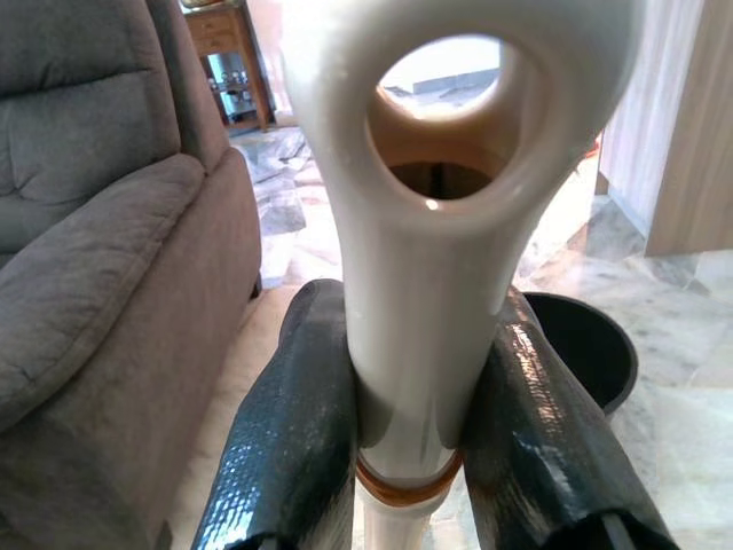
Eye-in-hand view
Work out how far the point at (144, 290) is from the camera's viewpoint. Measure in m.
0.777 meters.
Let me know the depth of the point at (370, 114). Measure in m.
0.063 meters.
how far apart the point at (678, 69) and the point at (678, 53)
Measure in m.
0.034 meters.
Straight-line distance, the point at (370, 114) to the point at (144, 290) (m)?
0.807 meters.
Depth estimate for the point at (678, 53), please. Measure in m.
1.061 meters.
Which one is less deep in the scene, the point at (692, 353) or the point at (598, 270)?
The point at (692, 353).
